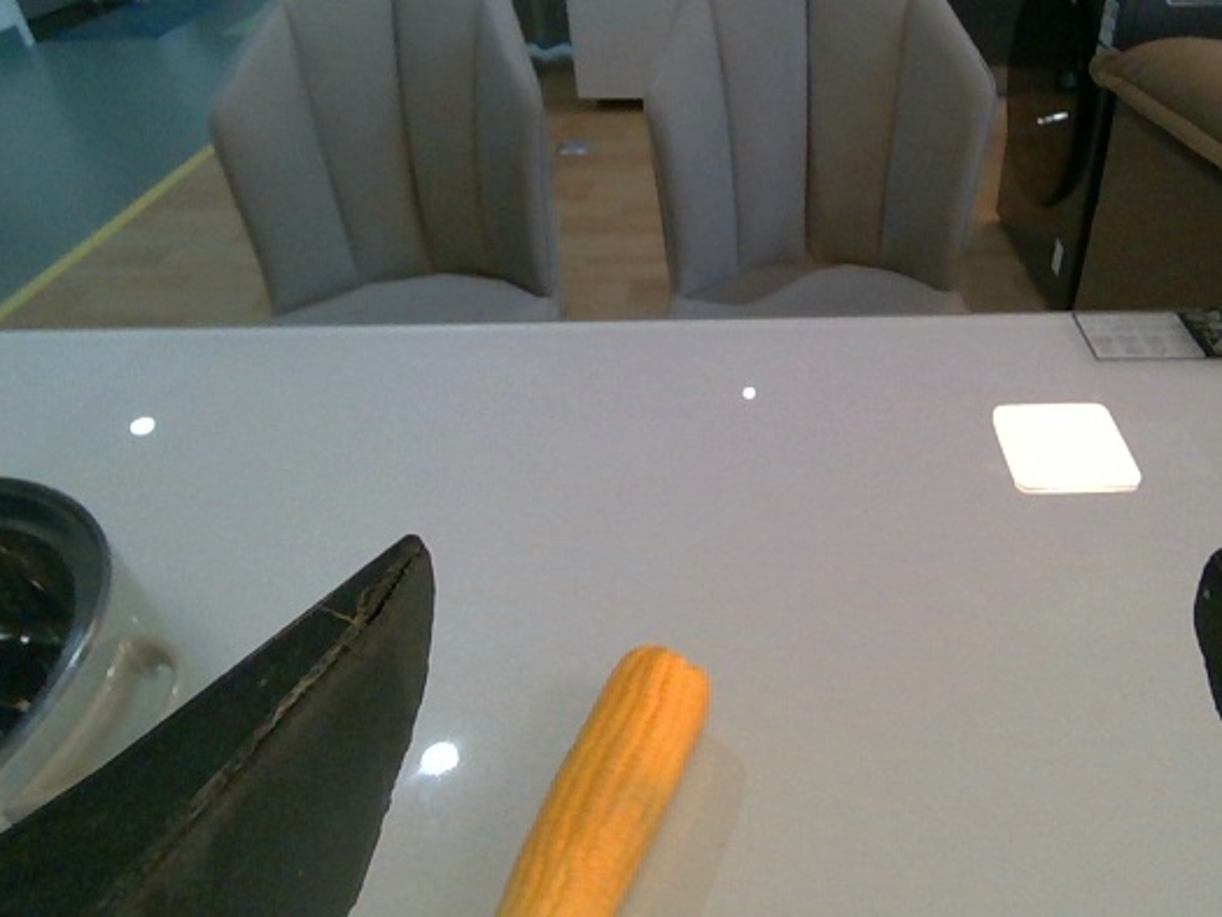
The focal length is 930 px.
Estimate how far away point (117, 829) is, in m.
0.061
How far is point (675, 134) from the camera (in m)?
1.194
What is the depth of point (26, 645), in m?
0.458
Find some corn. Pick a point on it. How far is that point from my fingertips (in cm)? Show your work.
Where the fingertips would meet: pixel (810, 577), depth: about 10.0 cm
Corn: pixel (609, 789), depth: about 38.8 cm
Forward = object depth - fingertip depth = 38.8 - 10.0 = 28.8 cm
Right of the fingertips: about -6.1 cm
Down from the fingertips: about 15.4 cm
Straight-line distance = sqrt(forward^2 + right^2 + down^2) = sqrt(28.8^2 + (-6.1)^2 + 15.4^2) = 33.2 cm
